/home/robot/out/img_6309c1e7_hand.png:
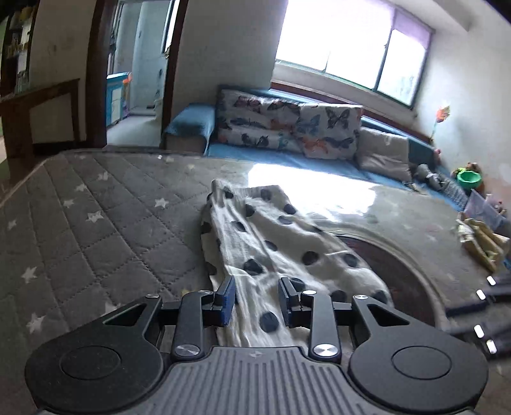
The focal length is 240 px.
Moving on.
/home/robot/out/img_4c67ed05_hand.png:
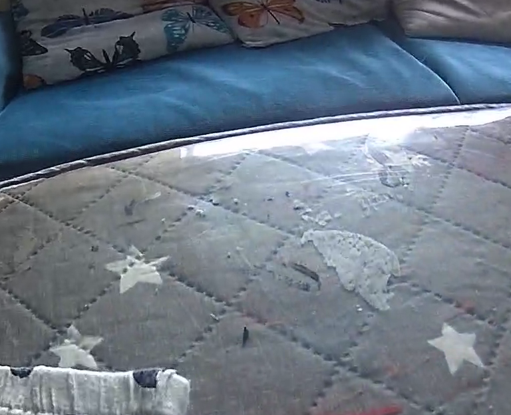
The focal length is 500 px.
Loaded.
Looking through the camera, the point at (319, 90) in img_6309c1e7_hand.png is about 2.49 metres away.
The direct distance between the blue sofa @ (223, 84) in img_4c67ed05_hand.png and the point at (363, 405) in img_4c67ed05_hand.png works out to 1.12 metres.
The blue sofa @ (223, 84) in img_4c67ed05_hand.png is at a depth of 1.23 metres.
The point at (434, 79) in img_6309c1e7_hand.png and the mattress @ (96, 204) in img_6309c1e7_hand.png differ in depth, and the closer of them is the mattress @ (96, 204) in img_6309c1e7_hand.png.
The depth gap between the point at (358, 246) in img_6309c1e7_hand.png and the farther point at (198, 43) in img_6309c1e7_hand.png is 1.22 metres.
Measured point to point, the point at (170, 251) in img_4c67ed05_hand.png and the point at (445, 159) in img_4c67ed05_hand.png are 0.19 metres apart.
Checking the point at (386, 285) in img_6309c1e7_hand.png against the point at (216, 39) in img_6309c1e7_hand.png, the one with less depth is the point at (386, 285) in img_6309c1e7_hand.png.
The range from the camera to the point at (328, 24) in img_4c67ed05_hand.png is 1.54 metres.
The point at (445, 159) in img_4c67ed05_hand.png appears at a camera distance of 0.31 metres.
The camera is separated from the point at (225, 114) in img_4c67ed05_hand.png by 1.11 metres.
